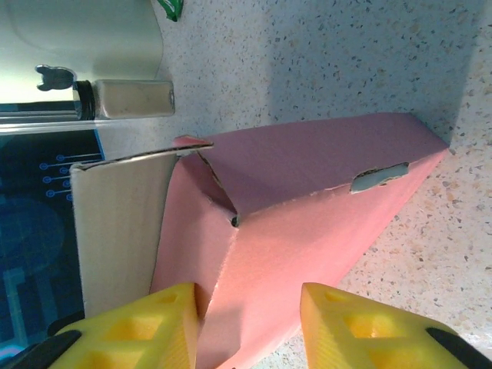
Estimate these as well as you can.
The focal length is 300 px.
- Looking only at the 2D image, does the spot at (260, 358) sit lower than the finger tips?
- Yes.
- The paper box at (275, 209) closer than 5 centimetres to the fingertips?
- Yes.
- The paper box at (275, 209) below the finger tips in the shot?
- No.
